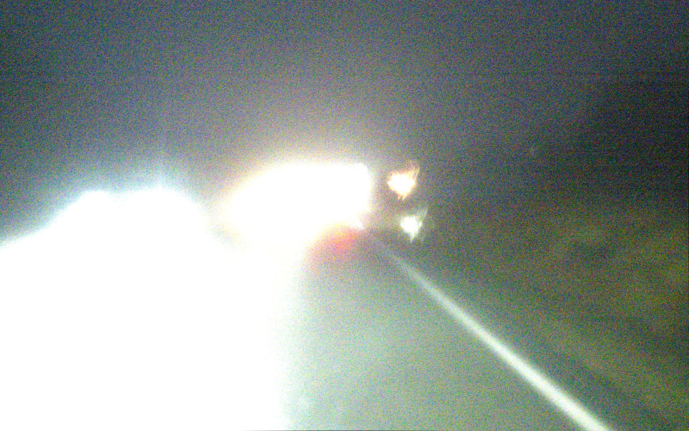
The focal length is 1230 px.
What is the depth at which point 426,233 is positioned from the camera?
143 ft

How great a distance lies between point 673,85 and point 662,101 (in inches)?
176

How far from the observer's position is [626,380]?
434 inches

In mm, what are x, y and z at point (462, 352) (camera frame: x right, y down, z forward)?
(1175, 1378, 12049)

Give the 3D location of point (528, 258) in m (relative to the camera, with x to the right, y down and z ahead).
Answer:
(4.87, 1.24, 32.10)

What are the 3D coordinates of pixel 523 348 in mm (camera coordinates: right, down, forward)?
(1756, 1324, 11904)

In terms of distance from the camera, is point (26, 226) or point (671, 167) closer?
point (671, 167)

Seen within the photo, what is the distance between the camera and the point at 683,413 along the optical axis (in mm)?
9311

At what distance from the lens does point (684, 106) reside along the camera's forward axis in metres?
25.0

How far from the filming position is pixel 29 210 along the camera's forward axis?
138ft

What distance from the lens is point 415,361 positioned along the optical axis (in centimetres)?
1155

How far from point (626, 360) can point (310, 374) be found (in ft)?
11.4

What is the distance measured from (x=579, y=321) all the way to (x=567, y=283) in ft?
25.6

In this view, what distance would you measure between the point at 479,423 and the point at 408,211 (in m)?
35.5

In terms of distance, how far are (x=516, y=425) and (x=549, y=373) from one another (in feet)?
8.30

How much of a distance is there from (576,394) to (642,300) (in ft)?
33.2

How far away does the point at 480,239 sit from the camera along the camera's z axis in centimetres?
4128

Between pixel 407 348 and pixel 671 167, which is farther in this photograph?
pixel 671 167

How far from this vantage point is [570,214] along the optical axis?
37333mm

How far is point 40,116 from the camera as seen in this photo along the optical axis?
142 ft

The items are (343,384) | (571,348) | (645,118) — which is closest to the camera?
(343,384)

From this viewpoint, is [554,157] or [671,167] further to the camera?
[554,157]

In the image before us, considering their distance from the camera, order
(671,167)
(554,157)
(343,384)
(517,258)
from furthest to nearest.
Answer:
(554,157) → (517,258) → (671,167) → (343,384)
